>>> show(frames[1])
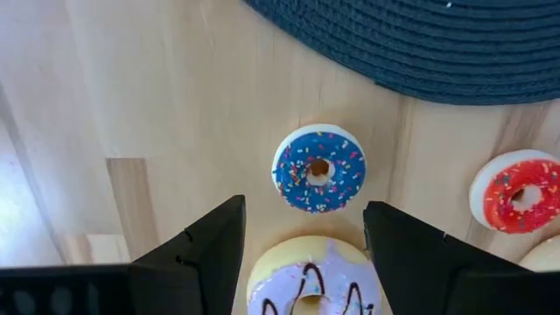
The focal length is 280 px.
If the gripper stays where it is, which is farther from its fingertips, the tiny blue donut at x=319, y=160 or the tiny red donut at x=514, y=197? tiny red donut
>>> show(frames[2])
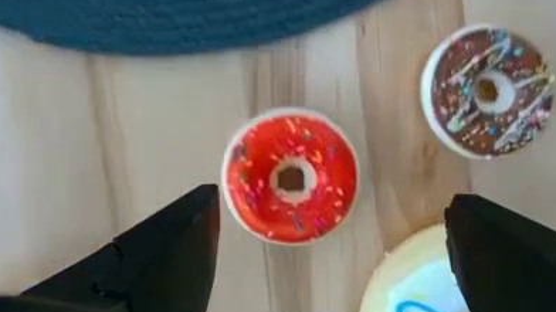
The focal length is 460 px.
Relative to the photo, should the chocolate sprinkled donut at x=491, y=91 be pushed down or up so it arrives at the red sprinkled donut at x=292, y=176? down
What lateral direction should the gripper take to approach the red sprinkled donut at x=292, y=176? left
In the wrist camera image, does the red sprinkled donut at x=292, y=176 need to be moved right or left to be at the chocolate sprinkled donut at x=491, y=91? right
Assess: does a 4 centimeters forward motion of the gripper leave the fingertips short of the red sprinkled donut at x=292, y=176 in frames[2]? yep
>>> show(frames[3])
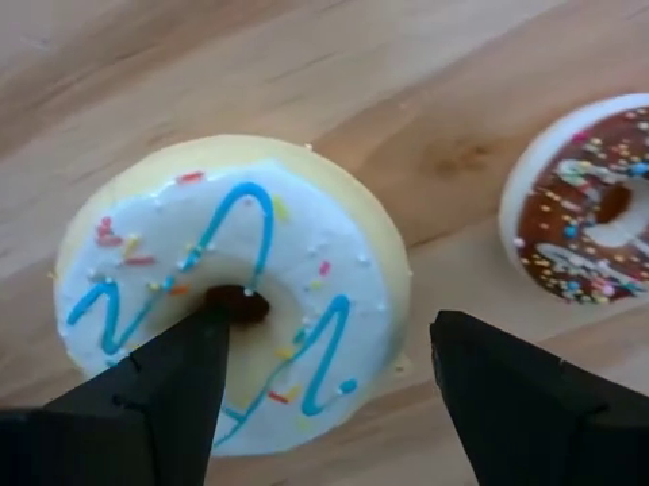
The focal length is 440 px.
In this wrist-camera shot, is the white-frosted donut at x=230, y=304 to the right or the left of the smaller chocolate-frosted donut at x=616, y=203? left
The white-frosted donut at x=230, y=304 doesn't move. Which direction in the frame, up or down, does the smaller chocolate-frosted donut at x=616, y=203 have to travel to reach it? down
